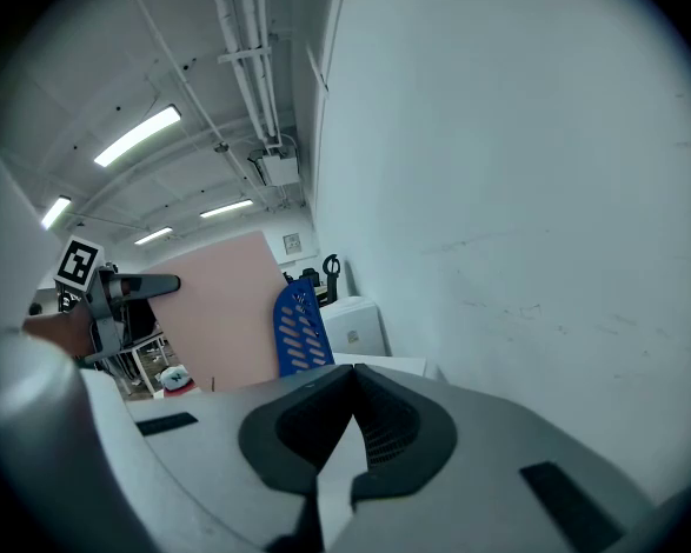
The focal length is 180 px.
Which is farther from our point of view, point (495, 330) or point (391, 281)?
point (391, 281)

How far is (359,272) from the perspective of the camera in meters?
1.158

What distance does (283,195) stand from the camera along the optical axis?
4.444 m

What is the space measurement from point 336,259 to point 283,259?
4.200m

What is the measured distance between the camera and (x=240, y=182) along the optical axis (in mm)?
3572

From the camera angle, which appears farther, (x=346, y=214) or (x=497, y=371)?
(x=346, y=214)

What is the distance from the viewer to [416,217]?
427 millimetres

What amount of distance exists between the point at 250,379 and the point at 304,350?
119 mm

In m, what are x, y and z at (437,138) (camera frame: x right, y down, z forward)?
(0.177, -0.273, 0.271)

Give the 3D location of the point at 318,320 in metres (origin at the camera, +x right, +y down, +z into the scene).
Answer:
(-0.061, 0.098, 0.388)

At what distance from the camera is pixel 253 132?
2.163 metres

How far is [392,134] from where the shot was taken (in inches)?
15.99

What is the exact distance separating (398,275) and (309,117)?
2631 millimetres

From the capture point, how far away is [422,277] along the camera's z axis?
1.535 ft

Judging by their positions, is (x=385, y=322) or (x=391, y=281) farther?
(x=385, y=322)

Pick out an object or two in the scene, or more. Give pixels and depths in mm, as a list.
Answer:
- holder (297, 327): 347 mm
- folder (221, 312): 257 mm

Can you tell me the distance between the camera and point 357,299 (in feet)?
3.435

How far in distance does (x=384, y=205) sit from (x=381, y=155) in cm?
16.5
